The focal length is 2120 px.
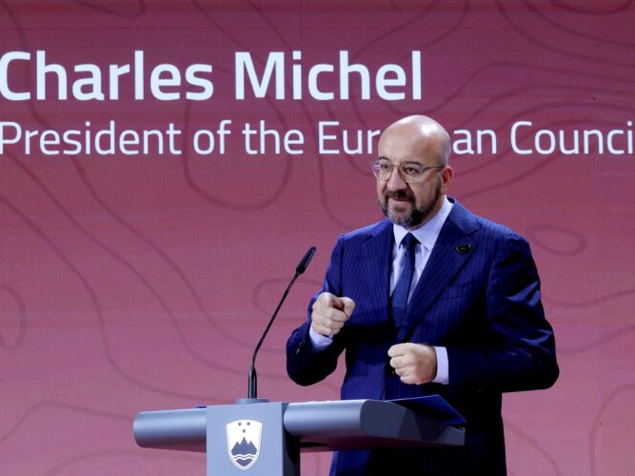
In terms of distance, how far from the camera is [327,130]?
827cm

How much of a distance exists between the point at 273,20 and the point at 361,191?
2.53 feet

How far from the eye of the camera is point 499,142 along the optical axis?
27.1 feet

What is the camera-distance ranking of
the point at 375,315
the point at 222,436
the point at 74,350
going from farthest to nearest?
the point at 74,350 > the point at 375,315 > the point at 222,436

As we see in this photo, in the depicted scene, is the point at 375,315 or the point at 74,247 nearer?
the point at 375,315

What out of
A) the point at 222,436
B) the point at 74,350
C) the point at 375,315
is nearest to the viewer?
the point at 222,436

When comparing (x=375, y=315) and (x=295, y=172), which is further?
(x=295, y=172)

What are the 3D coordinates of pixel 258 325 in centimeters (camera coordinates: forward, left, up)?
(808, 22, -33)

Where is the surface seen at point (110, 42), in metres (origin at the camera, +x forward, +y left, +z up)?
(8.35, 0.81, 0.77)

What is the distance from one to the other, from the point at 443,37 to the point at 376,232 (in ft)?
9.70

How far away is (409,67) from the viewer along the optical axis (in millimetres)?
8343

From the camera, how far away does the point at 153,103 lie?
8.28 m

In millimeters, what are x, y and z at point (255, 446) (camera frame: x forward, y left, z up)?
(3832, 112, -377)

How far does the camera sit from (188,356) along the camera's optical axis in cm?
807

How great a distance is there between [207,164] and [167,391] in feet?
2.95

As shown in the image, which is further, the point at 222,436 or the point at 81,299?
the point at 81,299

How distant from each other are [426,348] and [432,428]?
421 millimetres

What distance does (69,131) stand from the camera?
8.24m

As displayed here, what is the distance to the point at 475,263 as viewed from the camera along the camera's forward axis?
512 centimetres

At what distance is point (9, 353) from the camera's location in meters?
8.05

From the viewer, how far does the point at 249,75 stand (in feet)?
27.2

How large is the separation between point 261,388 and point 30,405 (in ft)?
2.85

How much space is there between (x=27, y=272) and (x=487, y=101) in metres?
1.91
